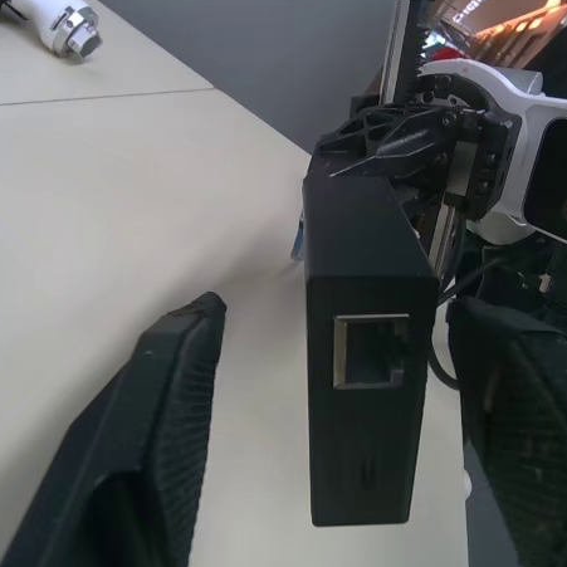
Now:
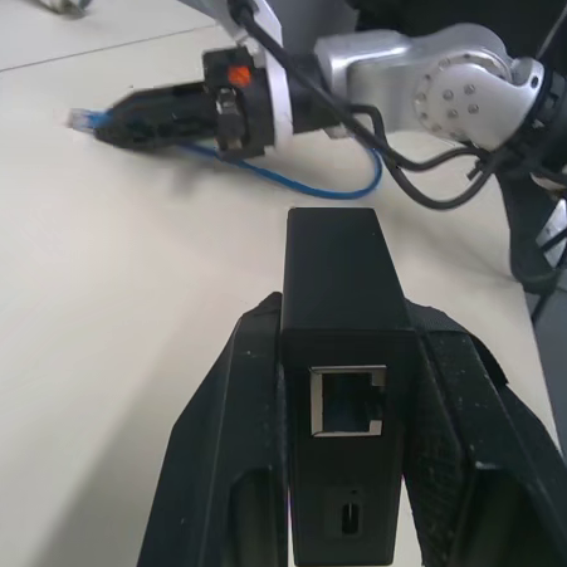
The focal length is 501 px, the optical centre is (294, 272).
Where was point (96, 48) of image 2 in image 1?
[88, 95]
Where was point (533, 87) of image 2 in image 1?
moved
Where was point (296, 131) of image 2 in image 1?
moved
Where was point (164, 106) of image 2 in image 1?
moved
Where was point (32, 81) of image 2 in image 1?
[17, 119]
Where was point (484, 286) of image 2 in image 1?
hidden
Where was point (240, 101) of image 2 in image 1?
moved
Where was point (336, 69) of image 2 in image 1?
moved
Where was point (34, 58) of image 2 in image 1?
[25, 97]
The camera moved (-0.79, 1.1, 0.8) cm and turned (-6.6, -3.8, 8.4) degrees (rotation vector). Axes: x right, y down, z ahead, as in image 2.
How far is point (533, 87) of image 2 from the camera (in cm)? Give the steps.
Same point in image 1: it moved, so can't triangulate
Depth: about 28.3 cm
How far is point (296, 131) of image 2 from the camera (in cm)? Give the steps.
Same point in image 1: it moved, so can't triangulate
Depth: about 30.0 cm
